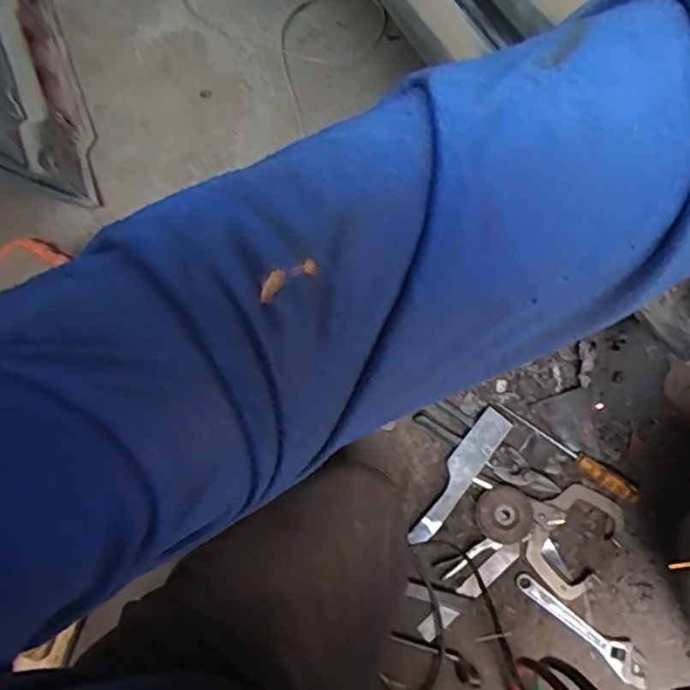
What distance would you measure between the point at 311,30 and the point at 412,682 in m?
1.31

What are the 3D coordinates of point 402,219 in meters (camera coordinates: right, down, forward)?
(0.017, -0.038, 0.179)

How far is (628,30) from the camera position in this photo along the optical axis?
0.19 metres

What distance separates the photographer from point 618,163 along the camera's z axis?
184 mm

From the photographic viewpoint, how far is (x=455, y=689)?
823 millimetres

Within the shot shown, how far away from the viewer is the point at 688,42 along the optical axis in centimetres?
18.6

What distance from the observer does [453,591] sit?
86.7cm

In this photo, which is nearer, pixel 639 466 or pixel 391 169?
pixel 391 169

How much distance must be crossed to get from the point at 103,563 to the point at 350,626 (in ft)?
1.50

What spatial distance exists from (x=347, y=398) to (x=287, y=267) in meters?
0.05

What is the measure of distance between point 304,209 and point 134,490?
0.313 ft

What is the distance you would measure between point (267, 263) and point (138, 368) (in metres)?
0.05

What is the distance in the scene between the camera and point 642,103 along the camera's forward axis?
0.18 metres

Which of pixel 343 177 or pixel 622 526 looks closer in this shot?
pixel 343 177

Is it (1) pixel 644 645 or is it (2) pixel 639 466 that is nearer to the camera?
(1) pixel 644 645

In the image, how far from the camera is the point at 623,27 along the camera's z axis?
19.0cm

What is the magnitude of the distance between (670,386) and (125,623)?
0.84 metres

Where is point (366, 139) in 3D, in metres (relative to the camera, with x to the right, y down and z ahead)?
(0.007, -0.064, 0.185)

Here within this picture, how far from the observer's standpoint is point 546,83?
18.3 centimetres

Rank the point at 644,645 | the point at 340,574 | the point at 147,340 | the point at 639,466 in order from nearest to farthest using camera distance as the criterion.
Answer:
1. the point at 147,340
2. the point at 340,574
3. the point at 644,645
4. the point at 639,466

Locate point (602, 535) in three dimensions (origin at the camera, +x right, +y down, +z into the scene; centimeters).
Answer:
(38.3, 28.4, 88.8)

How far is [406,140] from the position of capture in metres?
0.18

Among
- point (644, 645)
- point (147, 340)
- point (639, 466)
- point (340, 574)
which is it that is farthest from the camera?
point (639, 466)
